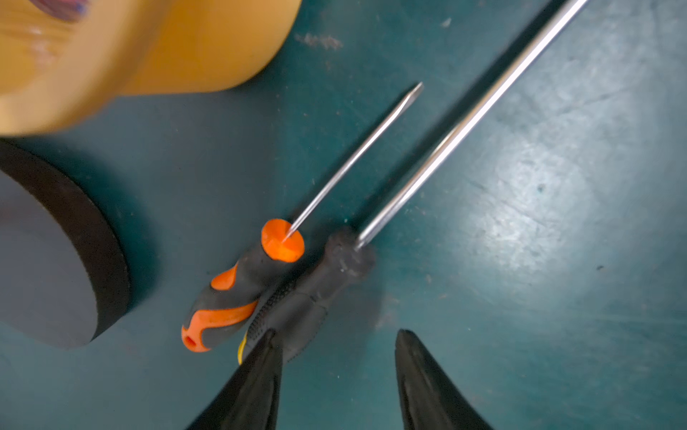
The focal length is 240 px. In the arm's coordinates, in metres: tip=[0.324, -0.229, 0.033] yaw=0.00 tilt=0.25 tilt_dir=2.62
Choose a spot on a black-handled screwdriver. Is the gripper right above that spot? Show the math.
Black-handled screwdriver: at (315, 290)
Where the gripper would land: (352, 303)
Gap right in the image ≈ -0.012 m
Gap up in the image ≈ 0.017 m
Image right, in the arm's axes = (cos(yaw), sin(yaw)) = (cos(0.00), sin(0.00)) = (1.000, 0.000)
Image up, in the arm's axes = (-sin(yaw), cos(yaw)) = (0.000, 1.000)
Move = gap right × image right + gap up × image up = -0.012 × (1.000, 0.000) + 0.017 × (0.000, 1.000) = (-0.012, 0.017) m
New position = tip + move = (0.324, -0.229) + (-0.012, 0.017) = (0.312, -0.212) m
Distance to move = √((-0.012)² + 0.017²) = 0.021 m
Lined up (within 0.02 m)? 0.021 ≥ 0.02, so no
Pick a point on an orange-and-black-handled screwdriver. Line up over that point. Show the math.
Orange-and-black-handled screwdriver: at (238, 294)
Where the gripper would land: (352, 303)
Gap right in the image ≈ -0.047 m
Gap up in the image ≈ 0.012 m
Image right, in the arm's axes = (cos(yaw), sin(yaw)) = (cos(0.00), sin(0.00)) = (1.000, 0.000)
Image up, in the arm's axes = (-sin(yaw), cos(yaw)) = (0.000, 1.000)
Move = gap right × image right + gap up × image up = -0.047 × (1.000, 0.000) + 0.012 × (0.000, 1.000) = (-0.047, 0.012) m
New position = tip + move = (0.324, -0.229) + (-0.047, 0.012) = (0.277, -0.217) m
Distance to move = √((-0.047)² + 0.012²) = 0.049 m
Lined up to begin with (within 0.02 m)? 0.049 ≥ 0.02, so no
